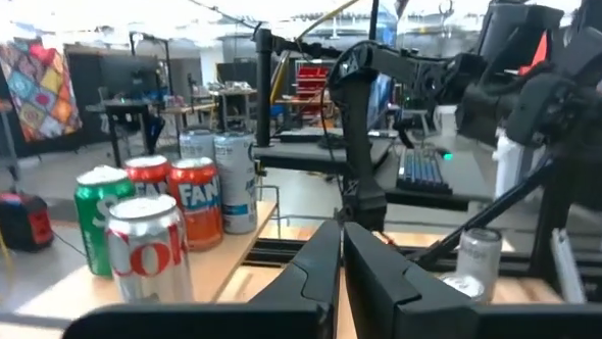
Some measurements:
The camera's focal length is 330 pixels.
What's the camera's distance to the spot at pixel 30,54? 479.7 centimetres
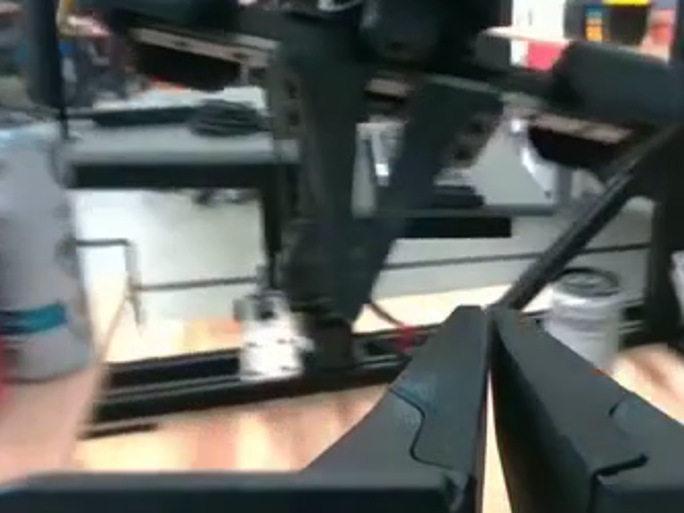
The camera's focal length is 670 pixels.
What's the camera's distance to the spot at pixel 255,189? 96.1 centimetres
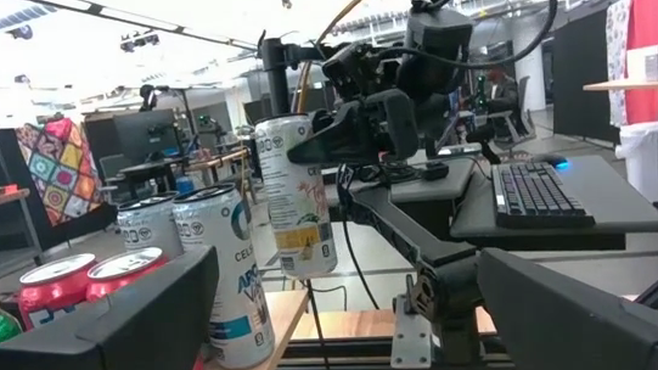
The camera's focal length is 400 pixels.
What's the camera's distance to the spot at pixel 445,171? 93.2 centimetres
